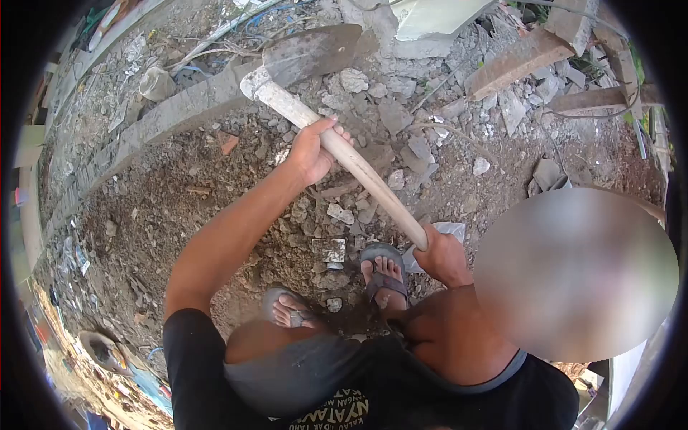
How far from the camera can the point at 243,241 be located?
286 millimetres

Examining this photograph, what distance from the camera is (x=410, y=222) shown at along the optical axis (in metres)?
0.388

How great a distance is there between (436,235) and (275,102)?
14.90 inches

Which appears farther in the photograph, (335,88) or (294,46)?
(335,88)

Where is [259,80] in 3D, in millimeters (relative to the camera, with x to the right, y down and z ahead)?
(-164, -262, 326)

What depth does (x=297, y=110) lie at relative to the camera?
34.1 cm

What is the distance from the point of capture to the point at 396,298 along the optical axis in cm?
54.4

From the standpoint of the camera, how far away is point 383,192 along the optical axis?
37.2cm

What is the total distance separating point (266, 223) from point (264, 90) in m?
0.245

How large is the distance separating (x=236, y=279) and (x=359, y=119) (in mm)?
544

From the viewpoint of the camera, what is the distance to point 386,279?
0.545 meters

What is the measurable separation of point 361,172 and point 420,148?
0.175 metres

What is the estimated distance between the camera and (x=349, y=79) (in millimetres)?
449

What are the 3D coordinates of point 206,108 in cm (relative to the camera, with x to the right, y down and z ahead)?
(-37.9, -30.4, 44.9)

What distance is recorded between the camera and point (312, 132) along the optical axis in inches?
12.56

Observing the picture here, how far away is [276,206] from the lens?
321 mm

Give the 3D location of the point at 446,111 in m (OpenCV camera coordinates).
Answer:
(0.260, -0.287, 0.483)

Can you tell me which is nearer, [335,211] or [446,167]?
[335,211]

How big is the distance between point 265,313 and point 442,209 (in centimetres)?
56.7

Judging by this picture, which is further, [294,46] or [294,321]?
[294,321]

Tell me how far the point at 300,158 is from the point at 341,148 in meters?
0.077
